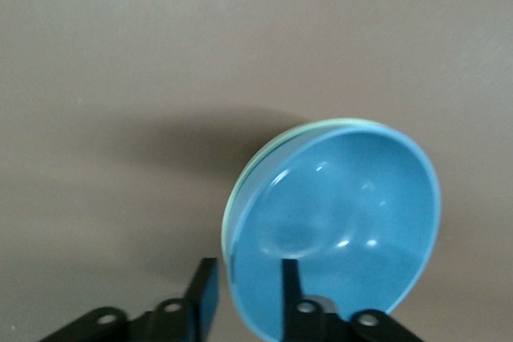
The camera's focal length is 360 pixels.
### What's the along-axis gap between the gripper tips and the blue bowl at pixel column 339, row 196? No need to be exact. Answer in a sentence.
Counting only the direction the gripper points, the blue bowl at pixel column 339, row 196 is ahead of the jaw tips by 0.09 m.

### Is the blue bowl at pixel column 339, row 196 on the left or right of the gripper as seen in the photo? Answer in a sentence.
In the photo, the blue bowl at pixel column 339, row 196 is found to the right of the gripper.

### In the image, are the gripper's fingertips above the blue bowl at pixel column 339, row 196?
No.

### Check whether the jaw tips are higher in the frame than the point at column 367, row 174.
No.

